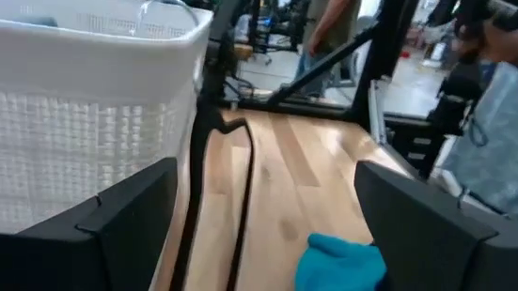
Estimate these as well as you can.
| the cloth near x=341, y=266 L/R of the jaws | Right |
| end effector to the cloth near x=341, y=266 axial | 4.9 in |
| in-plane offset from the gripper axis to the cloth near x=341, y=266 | 3.3 in right / 6.5 in down |
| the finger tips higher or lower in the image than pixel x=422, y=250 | Higher |
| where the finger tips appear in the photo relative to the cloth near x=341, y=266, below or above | Above |
